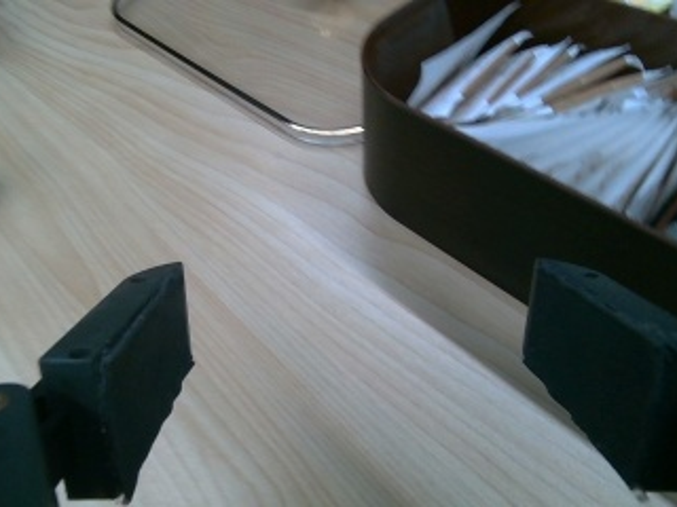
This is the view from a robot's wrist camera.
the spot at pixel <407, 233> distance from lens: 207mm.
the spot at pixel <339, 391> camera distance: 168mm.
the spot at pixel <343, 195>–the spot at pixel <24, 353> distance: 153mm.
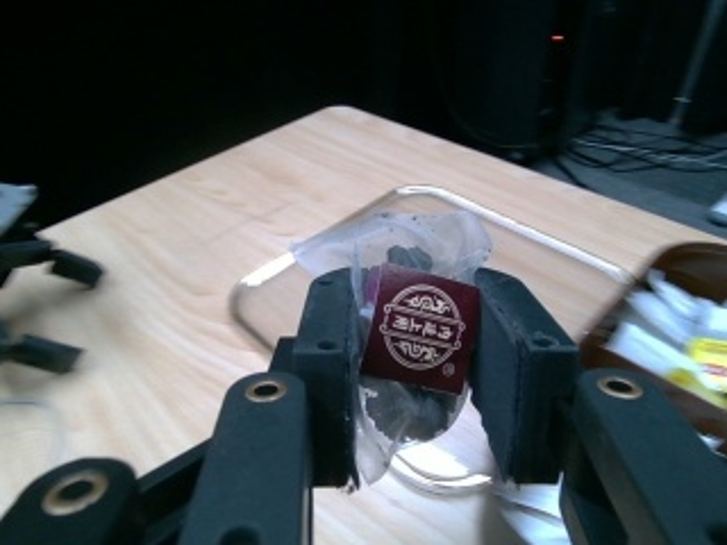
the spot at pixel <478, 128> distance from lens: 1670mm.
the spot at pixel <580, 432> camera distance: 68mm.
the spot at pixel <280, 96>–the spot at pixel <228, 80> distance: 179mm.
